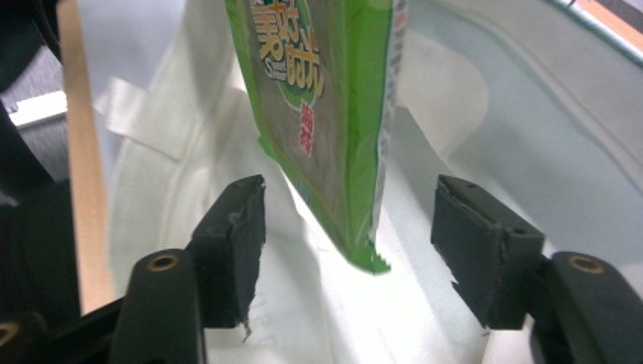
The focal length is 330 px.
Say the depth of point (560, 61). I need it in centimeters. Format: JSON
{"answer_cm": 13.8}
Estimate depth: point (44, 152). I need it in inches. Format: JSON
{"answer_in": 40.3}
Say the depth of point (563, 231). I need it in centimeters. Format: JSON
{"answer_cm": 16.5}
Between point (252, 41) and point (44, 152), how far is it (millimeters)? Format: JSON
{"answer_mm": 1228}
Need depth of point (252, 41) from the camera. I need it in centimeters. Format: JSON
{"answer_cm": 12.7}
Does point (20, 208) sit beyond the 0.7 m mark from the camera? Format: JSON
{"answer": false}
